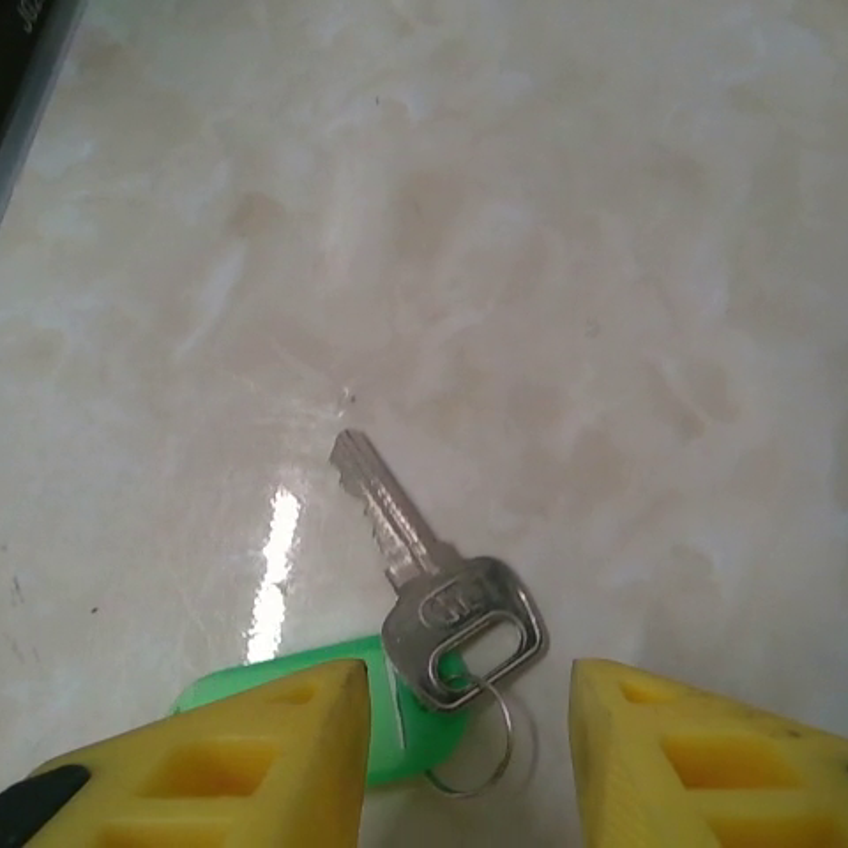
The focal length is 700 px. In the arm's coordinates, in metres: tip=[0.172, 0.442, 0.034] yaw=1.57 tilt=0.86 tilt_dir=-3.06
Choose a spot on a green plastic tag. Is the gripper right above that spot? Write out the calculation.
Green plastic tag: pixel (401, 739)
Going straight down, the gripper lands at: (481, 699)
Offset right in the image ~ -0.012 m
Offset up in the image ~ -0.005 m
Image right, in the arm's axes = (cos(yaw), sin(yaw)) = (cos(1.57), sin(1.57)) = (0.001, 1.000)
Image up, in the arm's axes = (-sin(yaw), cos(yaw)) = (-1.000, 0.001)
Move = offset right * image right + offset up * image up = -0.012 * (0.001, 1.000) + (-0.005) * (-1.000, 0.001) = (0.005, -0.012) m
Target = tip + move = (0.172, 0.442) + (0.005, -0.012) = (0.177, 0.430) m
Length of the move = sqrt(0.005**2 + (-0.012)**2) = 0.013 m
Lined up (within 0.02 m)? 0.013 < 0.02, so yes
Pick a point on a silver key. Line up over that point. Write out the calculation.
Silver key: pixel (451, 610)
Going straight down, the gripper lands at: (481, 699)
Offset right in the image ~ -0.005 m
Offset up in the image ~ 0.014 m
Image right, in the arm's axes = (cos(yaw), sin(yaw)) = (cos(1.57), sin(1.57)) = (0.001, 1.000)
Image up, in the arm's axes = (-sin(yaw), cos(yaw)) = (-1.000, 0.001)
Move = offset right * image right + offset up * image up = -0.005 * (0.001, 1.000) + 0.014 * (-1.000, 0.001) = (-0.014, -0.005) m
Target = tip + move = (0.172, 0.442) + (-0.014, -0.005) = (0.158, 0.437) m
Length of the move = sqrt((-0.014)**2 + (-0.005)**2) = 0.015 m
Already lined up (within 0.02 m)? 0.015 < 0.02, so yes
